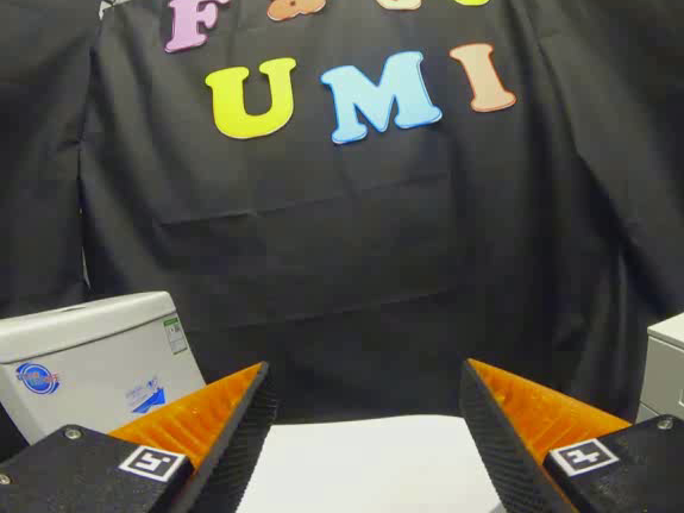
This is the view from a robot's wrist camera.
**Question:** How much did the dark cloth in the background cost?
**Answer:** Can't tell from the photo.

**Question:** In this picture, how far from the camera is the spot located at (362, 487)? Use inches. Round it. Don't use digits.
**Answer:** fifteen inches

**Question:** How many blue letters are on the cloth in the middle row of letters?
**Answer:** There is one blue letter.

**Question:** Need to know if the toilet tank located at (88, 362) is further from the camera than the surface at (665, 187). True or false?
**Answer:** false

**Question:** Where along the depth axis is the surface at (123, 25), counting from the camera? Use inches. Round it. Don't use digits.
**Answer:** forty-six inches

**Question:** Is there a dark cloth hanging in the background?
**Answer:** Yes, there is.

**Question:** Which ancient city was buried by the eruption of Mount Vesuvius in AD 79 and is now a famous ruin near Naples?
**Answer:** Pompeii

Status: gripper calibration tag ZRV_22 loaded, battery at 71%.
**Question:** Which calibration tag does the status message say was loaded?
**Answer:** ZRV_22

